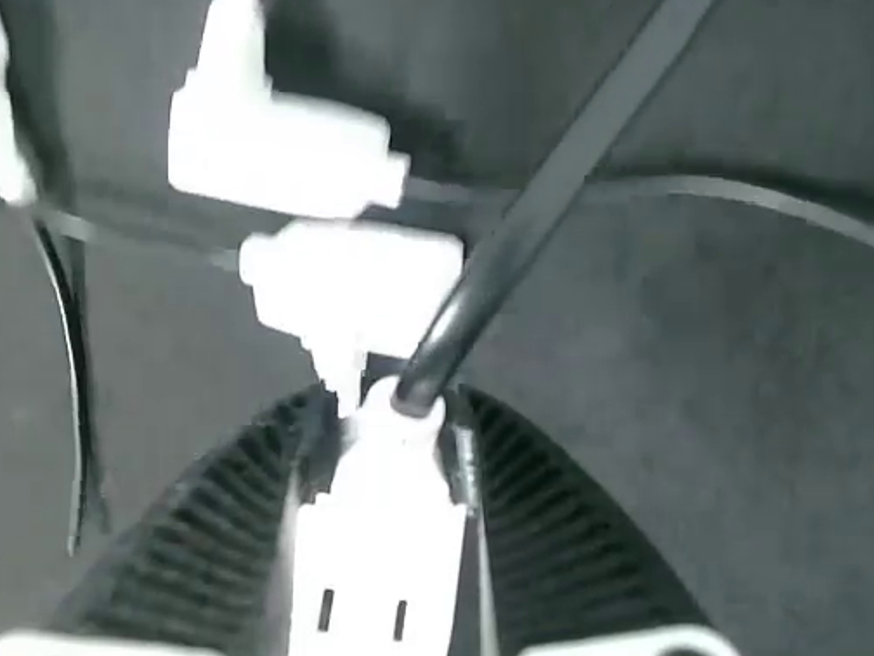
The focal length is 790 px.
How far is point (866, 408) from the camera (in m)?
0.200
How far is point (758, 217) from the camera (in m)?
0.190
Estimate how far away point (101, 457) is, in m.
0.282
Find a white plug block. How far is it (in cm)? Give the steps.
Pixel: (349, 271)
Edge pixels: (288, 334), (408, 227)
Span in pixels = √((408 - 288)² + (334 - 227)²) = 161 px
Real span ≈ 4.3 cm
Depth = focal length × real span / span in pixels = 790 × 4.3 / 161 = 21.1 cm
